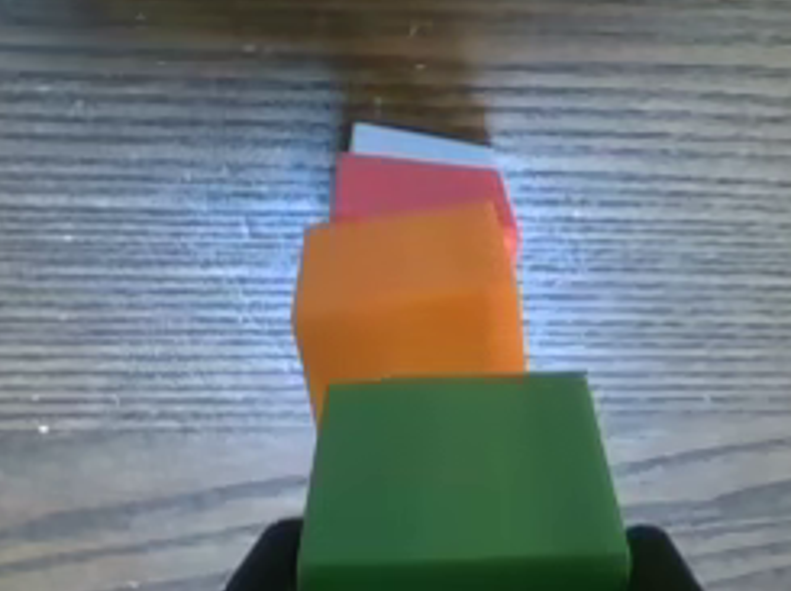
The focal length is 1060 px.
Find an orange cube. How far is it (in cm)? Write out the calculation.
Position in the image: (408, 295)
Opposite edges: (294, 325), (515, 279)
Apparent span = √((515 − 294)² + (325 − 279)²) = 226 px
Real span ≈ 2.6 cm
Depth = focal length × real span ÷ apparent span = 1060 × 2.6 ÷ 226 = 12.2 cm
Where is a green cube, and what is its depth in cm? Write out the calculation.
Position in the image: (466, 537)
Opposite edges: (298, 584), (627, 570)
Apparent span = √((627 − 298)² + (584 − 570)²) = 329 px
Real span ≈ 2.6 cm
Depth = focal length × real span ÷ apparent span = 1060 × 2.6 ÷ 329 = 8.4 cm
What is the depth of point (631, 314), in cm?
21.1
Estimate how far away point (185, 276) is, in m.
0.199
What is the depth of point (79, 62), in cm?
18.2
